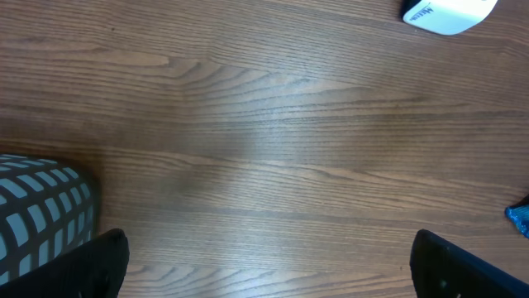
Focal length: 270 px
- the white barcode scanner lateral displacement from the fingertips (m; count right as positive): 0.230
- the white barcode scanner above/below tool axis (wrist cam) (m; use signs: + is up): 0.075
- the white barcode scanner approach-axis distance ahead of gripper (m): 0.311
